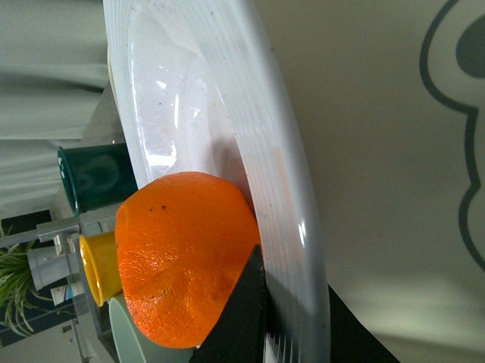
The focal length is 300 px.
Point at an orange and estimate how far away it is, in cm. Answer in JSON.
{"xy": [187, 234], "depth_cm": 11.3}
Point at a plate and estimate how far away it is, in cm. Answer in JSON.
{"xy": [204, 105], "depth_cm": 15.9}
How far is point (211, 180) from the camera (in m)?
0.134
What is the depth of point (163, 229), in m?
0.116
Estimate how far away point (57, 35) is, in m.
0.243
